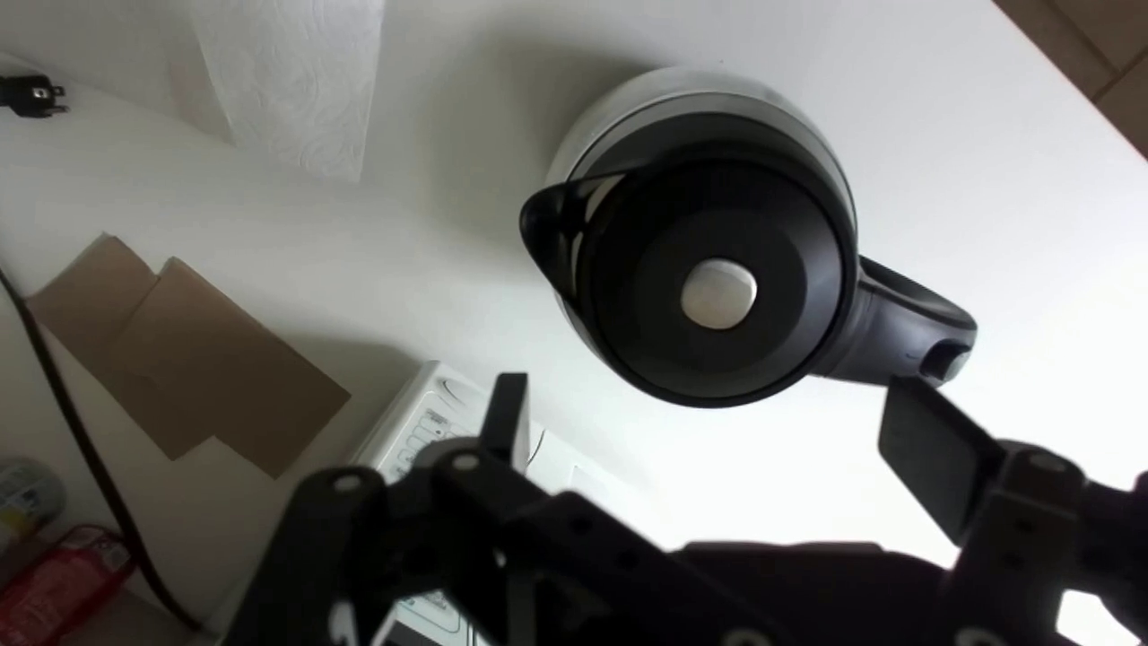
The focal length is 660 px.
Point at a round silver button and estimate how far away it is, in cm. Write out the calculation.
Pixel: (719, 292)
Edges: (685, 283), (752, 305)
Span in the image = √((752 - 685)² + (305 - 283)²) = 71 px
Physical span ≈ 2.6 cm
Depth = focal length × physical span / span in the image = 660 × 2.6 / 71 = 24.2 cm
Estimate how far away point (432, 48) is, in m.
0.43
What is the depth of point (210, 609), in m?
0.60
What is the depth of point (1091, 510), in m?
0.11
